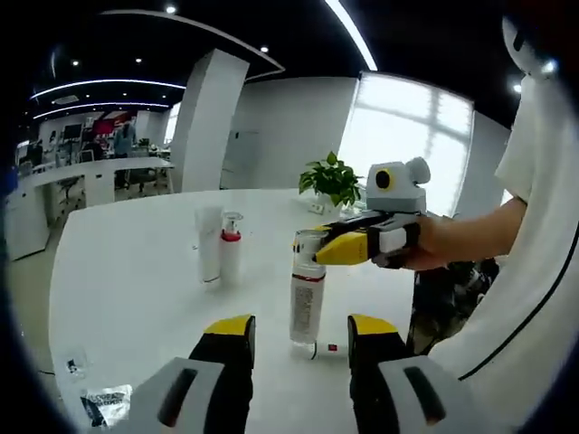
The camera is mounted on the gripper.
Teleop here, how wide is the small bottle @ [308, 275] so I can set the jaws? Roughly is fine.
30mm.
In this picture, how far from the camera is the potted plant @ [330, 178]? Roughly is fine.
1054mm.
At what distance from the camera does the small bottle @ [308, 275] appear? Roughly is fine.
164mm.
